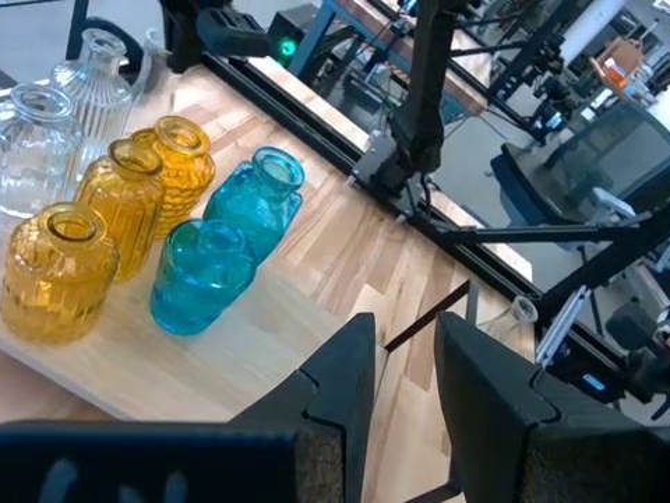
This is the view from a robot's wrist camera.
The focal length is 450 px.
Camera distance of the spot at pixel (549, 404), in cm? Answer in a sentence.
The distance between the lens and the spot at pixel (549, 404) is 6.0 centimeters.
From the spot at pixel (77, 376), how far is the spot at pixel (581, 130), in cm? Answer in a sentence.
The spot at pixel (581, 130) lies at a distance from the spot at pixel (77, 376) of about 292.1 centimeters.
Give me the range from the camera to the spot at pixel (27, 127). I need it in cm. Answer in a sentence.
The distance from the camera to the spot at pixel (27, 127) is 32.7 centimeters.
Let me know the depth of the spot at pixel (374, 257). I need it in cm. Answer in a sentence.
Looking through the camera, the spot at pixel (374, 257) is about 66.9 centimeters away.
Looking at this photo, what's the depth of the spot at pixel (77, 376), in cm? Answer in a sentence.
From the lens, the spot at pixel (77, 376) is about 32.4 centimeters away.
